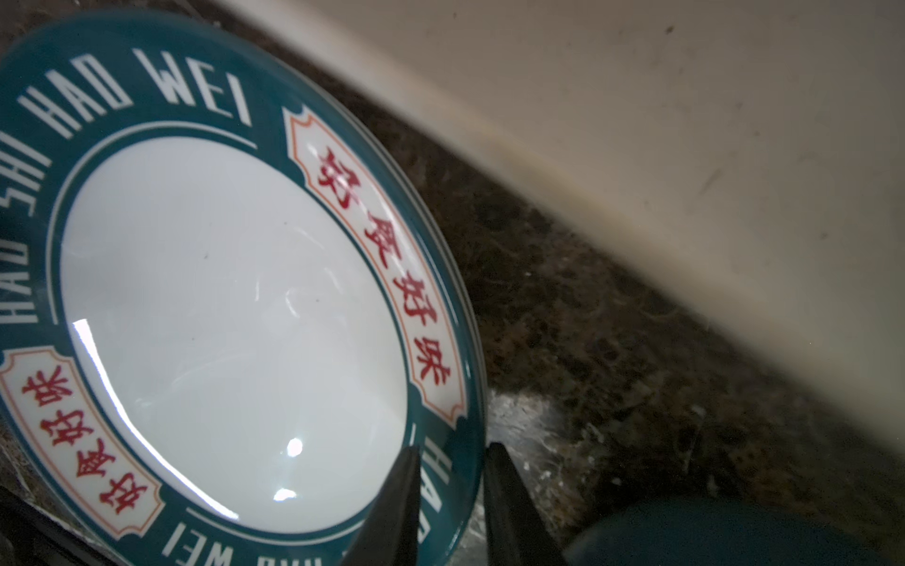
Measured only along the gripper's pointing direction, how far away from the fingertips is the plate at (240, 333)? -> 3.3 centimetres
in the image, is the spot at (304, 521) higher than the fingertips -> no
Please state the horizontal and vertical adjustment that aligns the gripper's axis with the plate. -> left 7.5 centimetres / up 2.0 centimetres
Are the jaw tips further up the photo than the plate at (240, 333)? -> no
